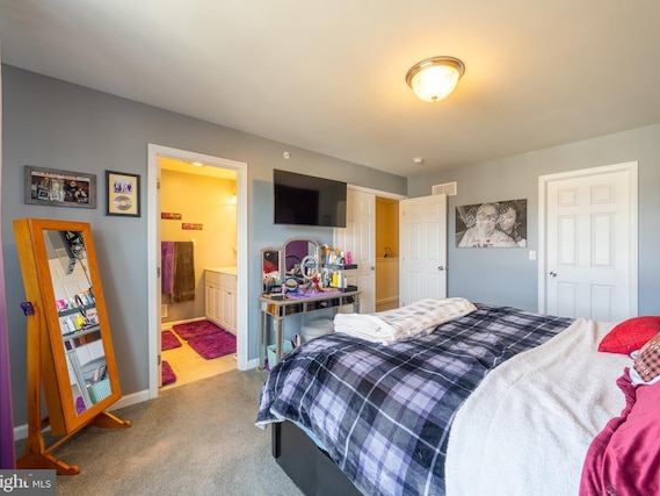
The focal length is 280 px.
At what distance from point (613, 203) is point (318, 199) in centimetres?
309

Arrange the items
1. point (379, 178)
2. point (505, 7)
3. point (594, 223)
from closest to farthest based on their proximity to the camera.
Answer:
point (505, 7) < point (594, 223) < point (379, 178)

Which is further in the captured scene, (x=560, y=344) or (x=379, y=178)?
(x=379, y=178)

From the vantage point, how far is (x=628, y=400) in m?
0.82

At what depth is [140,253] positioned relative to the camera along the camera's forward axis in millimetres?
2403

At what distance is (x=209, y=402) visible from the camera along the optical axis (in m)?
2.32

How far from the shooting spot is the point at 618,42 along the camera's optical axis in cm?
150

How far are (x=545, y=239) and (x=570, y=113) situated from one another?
1433mm

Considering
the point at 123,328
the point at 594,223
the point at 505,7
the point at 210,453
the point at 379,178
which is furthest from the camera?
the point at 379,178

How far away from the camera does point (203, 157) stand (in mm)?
2661

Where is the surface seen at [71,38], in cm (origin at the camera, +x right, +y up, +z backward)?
(-146, 119, -170)

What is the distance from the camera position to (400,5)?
1349mm

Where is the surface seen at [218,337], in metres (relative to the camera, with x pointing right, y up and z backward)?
(-1.47, -1.19, -3.88)

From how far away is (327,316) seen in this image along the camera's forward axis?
10.6ft

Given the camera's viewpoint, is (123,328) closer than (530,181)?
Yes

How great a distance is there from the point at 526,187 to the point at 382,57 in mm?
2610

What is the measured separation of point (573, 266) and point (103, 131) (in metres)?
4.60

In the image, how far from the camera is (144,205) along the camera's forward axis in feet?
7.89

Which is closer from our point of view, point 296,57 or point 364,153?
point 296,57

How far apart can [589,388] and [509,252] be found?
9.35 feet

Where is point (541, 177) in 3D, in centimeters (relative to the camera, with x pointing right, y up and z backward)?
(247, 82, -314)

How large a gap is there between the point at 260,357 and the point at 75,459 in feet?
4.66

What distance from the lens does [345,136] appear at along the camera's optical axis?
2949mm
